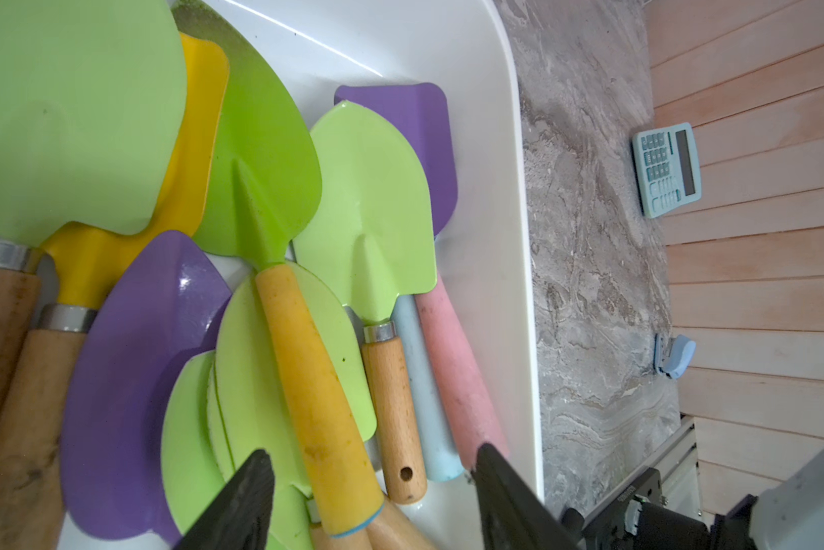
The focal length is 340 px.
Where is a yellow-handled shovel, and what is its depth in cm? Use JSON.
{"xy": [265, 168], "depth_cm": 15.5}
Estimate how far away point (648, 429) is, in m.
0.457
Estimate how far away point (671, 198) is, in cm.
51.4
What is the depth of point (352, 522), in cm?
12.1
